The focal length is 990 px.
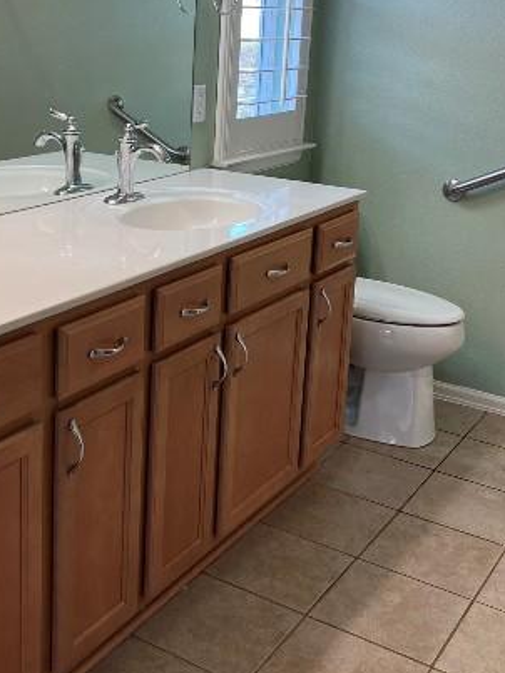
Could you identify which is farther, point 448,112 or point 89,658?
point 448,112

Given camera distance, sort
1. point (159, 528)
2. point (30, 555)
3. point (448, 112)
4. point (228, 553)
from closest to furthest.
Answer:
point (30, 555) → point (159, 528) → point (228, 553) → point (448, 112)

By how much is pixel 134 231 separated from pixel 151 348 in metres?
0.36

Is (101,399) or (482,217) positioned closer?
(101,399)

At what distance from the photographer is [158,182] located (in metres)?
2.79

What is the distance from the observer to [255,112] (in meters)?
3.20

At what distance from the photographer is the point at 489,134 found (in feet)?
10.9

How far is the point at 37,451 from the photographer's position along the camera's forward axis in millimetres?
1703

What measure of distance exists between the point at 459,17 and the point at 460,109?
0.31m

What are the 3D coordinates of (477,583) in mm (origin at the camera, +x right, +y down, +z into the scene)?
(553, 607, 2590)

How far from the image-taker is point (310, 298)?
8.57 feet

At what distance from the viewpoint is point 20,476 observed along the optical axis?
1678 mm

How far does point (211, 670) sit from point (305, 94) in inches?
80.0

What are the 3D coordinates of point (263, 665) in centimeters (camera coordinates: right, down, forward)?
(2, 70, 221)

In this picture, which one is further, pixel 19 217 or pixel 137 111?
pixel 137 111

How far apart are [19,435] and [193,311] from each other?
0.56m

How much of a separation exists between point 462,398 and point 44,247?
2055 mm

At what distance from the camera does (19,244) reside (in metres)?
2.03

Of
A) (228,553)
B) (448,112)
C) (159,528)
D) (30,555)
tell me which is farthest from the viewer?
(448,112)

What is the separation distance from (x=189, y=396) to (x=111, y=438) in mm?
290

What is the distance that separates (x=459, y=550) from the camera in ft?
8.97

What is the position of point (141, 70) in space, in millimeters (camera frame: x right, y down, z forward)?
(-309, -741, 2679)

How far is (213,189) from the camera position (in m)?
2.72
